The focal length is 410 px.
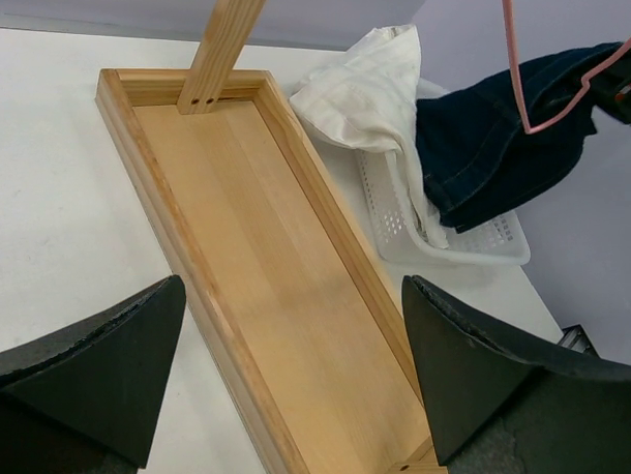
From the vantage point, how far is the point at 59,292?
37.0 centimetres

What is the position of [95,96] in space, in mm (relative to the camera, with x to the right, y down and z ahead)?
(-263, -168, 478)

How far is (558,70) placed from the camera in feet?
1.638

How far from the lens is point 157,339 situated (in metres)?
0.122

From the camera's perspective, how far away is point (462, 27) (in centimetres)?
84.3

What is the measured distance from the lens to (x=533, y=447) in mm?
66

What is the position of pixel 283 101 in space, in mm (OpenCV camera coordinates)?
(-45, -192, 580)

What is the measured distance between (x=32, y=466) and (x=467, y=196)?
58.2 cm

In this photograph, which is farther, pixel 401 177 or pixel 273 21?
pixel 273 21

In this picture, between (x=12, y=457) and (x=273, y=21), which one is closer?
(x=12, y=457)

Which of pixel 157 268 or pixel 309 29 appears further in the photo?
pixel 309 29

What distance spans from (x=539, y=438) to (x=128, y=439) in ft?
0.308

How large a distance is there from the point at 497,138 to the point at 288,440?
1.502 ft

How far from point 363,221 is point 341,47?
46.4 centimetres

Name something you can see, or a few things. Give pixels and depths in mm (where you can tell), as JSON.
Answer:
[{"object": "shallow wooden tray", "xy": [248, 244], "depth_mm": 498}, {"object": "white plastic basket", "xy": [476, 249]}, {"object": "crumpled white cloth", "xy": [367, 89], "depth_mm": 569}]

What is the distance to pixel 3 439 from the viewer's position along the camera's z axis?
62 millimetres

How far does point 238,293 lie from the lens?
1.517 feet

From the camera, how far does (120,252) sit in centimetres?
41.6
